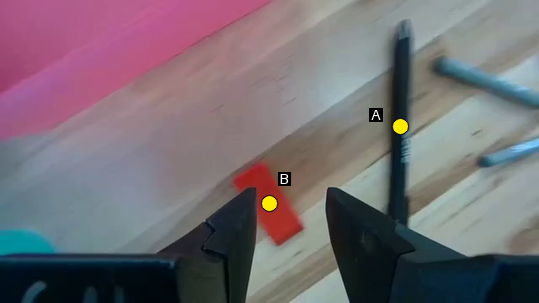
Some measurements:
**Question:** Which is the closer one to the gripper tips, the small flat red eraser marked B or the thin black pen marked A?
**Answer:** The small flat red eraser.

